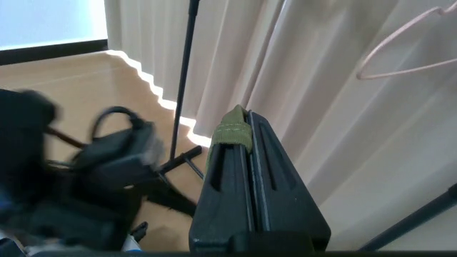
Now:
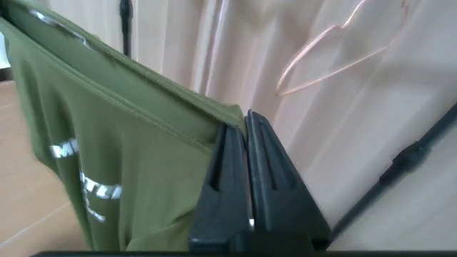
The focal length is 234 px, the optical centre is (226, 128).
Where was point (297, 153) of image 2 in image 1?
[344, 155]
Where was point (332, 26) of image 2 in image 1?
[410, 22]
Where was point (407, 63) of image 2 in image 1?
out of view
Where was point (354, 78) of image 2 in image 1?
[426, 82]
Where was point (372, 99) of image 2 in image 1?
[444, 107]
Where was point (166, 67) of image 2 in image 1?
[222, 53]
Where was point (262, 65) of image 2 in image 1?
[321, 59]
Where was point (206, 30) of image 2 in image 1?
[268, 18]
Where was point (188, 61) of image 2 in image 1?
[245, 48]
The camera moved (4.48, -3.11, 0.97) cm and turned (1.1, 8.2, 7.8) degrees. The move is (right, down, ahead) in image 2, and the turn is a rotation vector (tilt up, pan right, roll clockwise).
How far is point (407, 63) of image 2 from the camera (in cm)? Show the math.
In image 1: out of view, so can't triangulate
Depth ~ 60.4 cm
